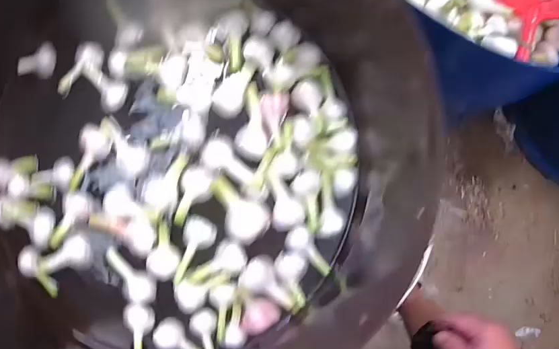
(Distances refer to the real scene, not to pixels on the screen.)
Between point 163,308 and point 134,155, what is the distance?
215mm

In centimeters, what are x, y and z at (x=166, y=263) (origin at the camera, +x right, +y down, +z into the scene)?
(-15.6, 12.4, 54.8)

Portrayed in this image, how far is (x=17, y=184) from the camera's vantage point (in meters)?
0.516

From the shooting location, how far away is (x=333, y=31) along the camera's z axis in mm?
569

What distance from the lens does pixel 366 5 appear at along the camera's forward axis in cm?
43.8

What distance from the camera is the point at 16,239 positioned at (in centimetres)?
52.1

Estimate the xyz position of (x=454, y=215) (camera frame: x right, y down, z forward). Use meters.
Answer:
(0.435, 0.113, 0.973)

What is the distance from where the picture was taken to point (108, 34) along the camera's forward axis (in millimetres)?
558

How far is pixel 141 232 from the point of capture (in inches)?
21.24

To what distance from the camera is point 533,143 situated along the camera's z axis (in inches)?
41.63

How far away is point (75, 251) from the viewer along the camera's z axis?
524mm

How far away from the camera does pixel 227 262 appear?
0.564 meters

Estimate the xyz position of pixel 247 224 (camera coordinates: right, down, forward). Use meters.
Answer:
(-0.045, 0.069, 0.568)
